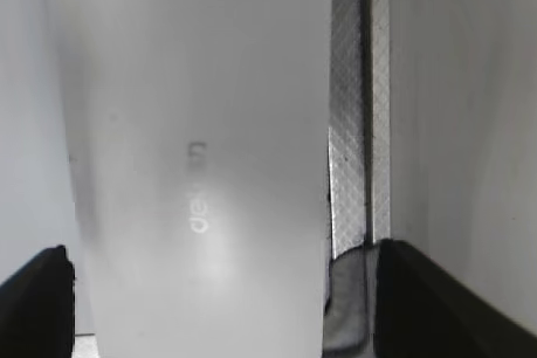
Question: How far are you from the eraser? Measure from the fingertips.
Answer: roughly 0.035 m

